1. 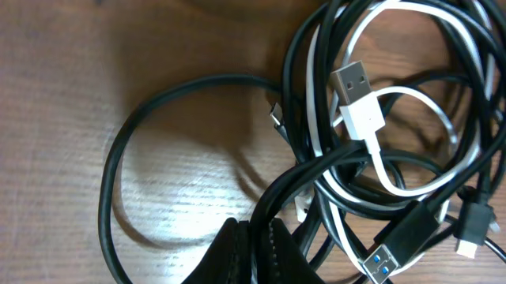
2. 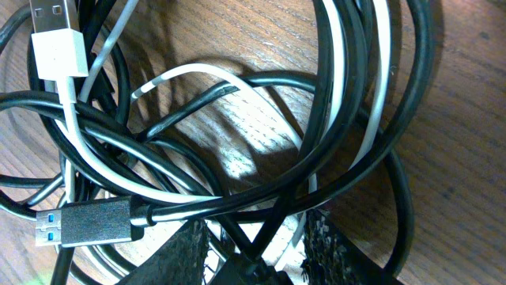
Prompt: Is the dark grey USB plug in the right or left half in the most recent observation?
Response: left

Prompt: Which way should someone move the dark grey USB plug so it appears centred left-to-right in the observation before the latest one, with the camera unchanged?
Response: left

